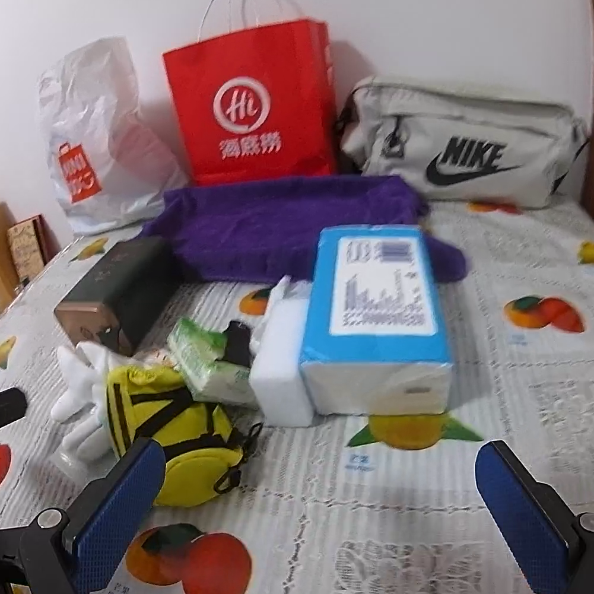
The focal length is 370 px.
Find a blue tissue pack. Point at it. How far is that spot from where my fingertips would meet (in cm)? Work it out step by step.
Where the fingertips would meet: at (324, 437), depth ~ 12.9 cm
Blue tissue pack: at (374, 354), depth ~ 20.6 cm
Forward = object depth - fingertip depth = 20.6 - 12.9 = 7.7 cm
Right of the fingertips ~ 2.9 cm
Down from the fingertips ~ -2.6 cm
Straight-line distance = sqrt(forward**2 + right**2 + down**2) = sqrt(7.7**2 + 2.9**2 + (-2.6)**2) = 8.6 cm
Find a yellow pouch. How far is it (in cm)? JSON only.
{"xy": [146, 403], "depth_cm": 22.1}
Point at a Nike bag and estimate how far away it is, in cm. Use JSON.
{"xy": [456, 143], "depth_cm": 41.8}
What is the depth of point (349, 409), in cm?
23.8
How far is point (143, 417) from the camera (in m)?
0.211
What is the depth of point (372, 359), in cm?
20.4
